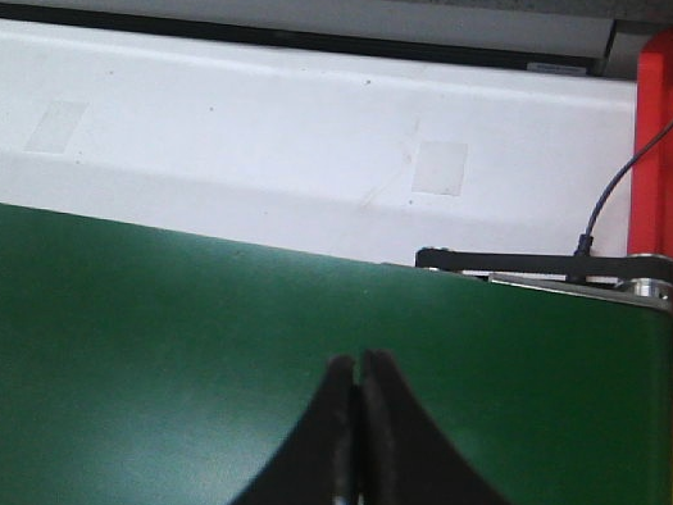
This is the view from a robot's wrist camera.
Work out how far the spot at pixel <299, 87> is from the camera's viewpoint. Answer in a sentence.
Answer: The spot at pixel <299, 87> lies at roughly 44.6 cm from the camera.
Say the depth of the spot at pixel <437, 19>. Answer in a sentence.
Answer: As far as I can tell, the spot at pixel <437, 19> is 41.3 cm from the camera.
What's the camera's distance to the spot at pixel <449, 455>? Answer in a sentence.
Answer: The distance from the camera to the spot at pixel <449, 455> is 7.9 cm.
